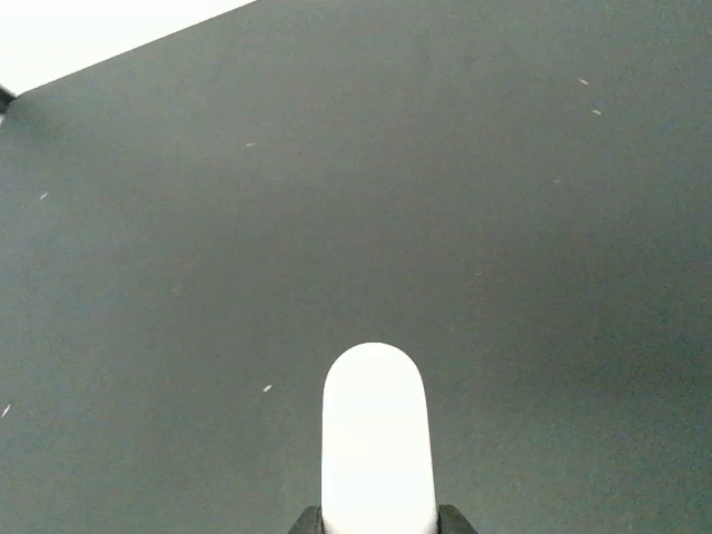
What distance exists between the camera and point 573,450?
0.641 ft

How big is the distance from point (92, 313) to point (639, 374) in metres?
0.37

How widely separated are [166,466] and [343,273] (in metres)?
0.15

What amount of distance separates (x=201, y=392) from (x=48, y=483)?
132mm

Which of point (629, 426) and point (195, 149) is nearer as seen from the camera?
point (629, 426)

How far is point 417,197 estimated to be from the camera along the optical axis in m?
0.29

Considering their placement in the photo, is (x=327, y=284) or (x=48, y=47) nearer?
(x=327, y=284)

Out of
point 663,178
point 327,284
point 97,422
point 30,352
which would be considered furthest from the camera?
point 30,352

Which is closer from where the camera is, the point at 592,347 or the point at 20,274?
the point at 592,347

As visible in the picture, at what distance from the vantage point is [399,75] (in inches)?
13.36

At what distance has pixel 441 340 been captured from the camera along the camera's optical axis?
0.795 ft

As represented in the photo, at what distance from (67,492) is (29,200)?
1.096 feet

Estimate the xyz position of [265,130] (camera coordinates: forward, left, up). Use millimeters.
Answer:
(381, 71, 107)

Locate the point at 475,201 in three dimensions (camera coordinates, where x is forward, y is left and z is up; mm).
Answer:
(267, -67, 36)

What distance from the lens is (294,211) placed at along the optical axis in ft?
1.08

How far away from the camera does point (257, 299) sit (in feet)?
1.01

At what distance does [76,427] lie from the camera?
33.5 centimetres

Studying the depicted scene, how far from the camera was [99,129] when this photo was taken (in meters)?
0.51

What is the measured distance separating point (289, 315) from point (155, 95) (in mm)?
326

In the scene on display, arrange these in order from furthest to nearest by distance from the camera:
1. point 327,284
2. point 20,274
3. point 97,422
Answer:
1. point 20,274
2. point 97,422
3. point 327,284

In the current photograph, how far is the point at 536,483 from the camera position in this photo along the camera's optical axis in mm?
197

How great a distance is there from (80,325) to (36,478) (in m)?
0.11

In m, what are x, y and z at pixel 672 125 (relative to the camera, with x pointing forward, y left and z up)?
(0.235, -0.159, 0.071)
